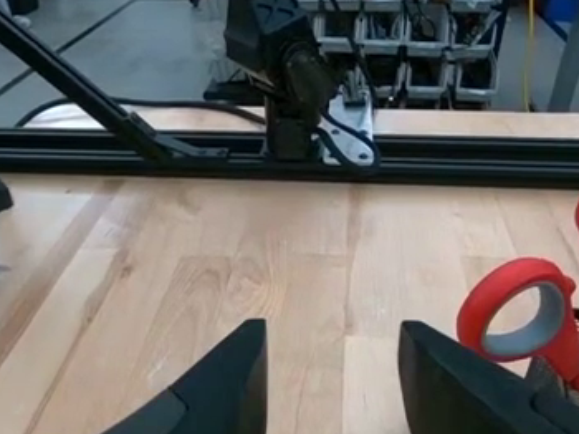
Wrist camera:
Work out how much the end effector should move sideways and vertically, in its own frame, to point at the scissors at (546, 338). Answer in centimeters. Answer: Move 8.3 centimeters to the right and 3.9 centimeters down.
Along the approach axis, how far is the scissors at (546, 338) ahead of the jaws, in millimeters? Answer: I'd say 67 millimeters.
